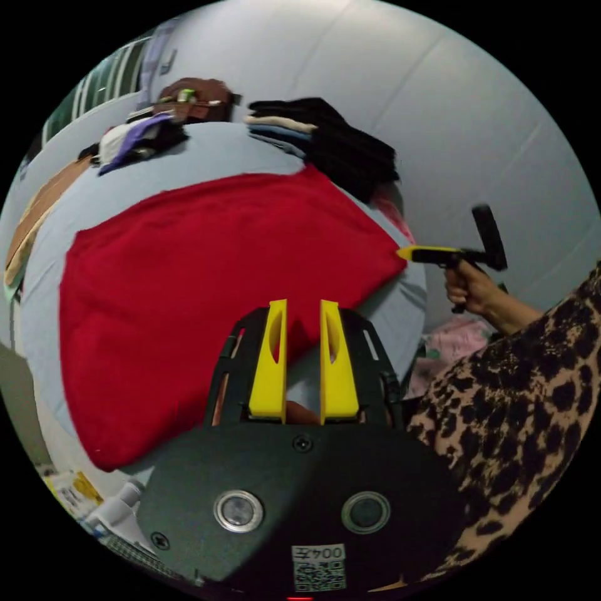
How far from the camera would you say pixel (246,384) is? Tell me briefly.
The depth is 69 mm.
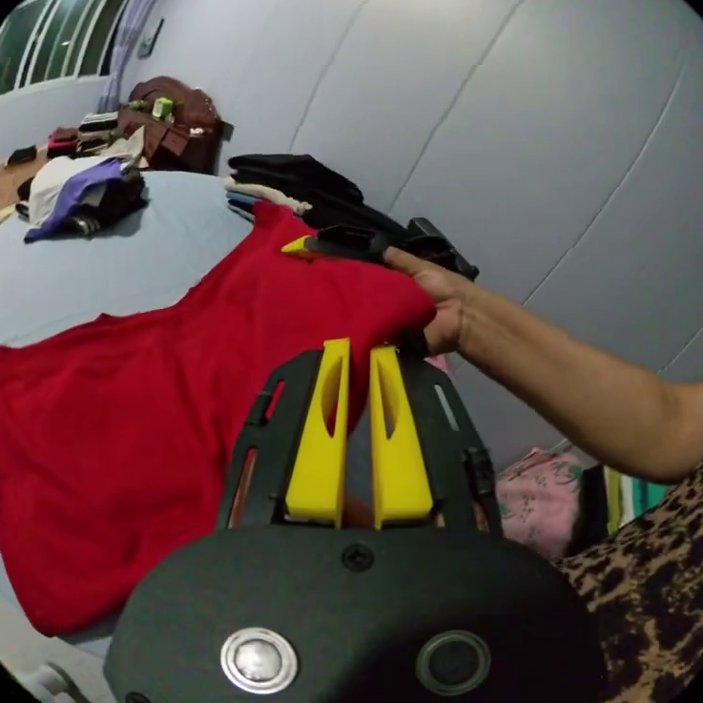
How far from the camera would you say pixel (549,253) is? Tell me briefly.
The depth is 708 mm.
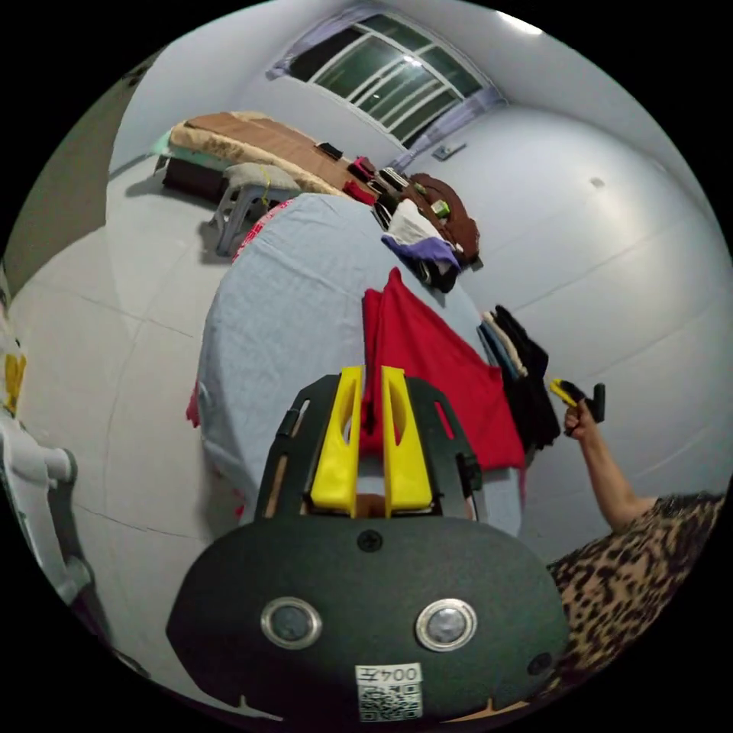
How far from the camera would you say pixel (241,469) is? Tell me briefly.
The depth is 192 mm.
